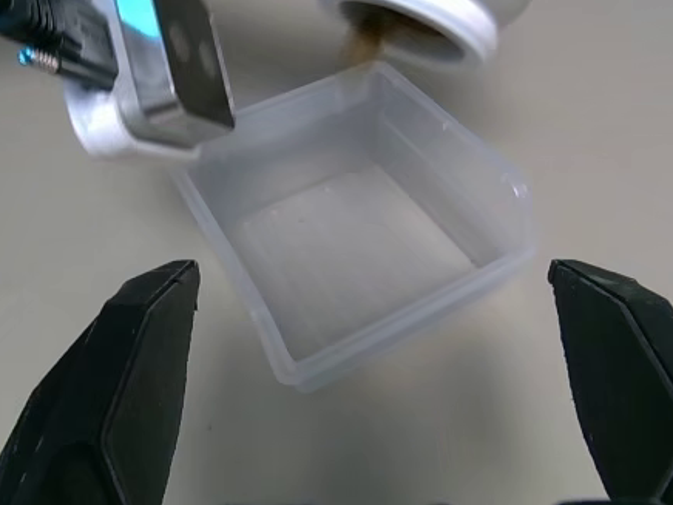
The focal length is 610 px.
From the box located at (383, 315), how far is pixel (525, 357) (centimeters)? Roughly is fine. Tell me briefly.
The actual distance between the box located at (383, 315) and pixel (525, 357) is close to 5cm.
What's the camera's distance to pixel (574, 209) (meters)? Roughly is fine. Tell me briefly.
Pixel (574, 209) has a depth from the camera of 0.26m.
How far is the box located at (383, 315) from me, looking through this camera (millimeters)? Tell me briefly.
The box located at (383, 315) has a depth from the camera of 237mm.
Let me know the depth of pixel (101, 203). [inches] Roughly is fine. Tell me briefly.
Pixel (101, 203) appears at a camera distance of 11in.
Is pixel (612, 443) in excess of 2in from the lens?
Yes
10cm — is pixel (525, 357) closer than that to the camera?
No
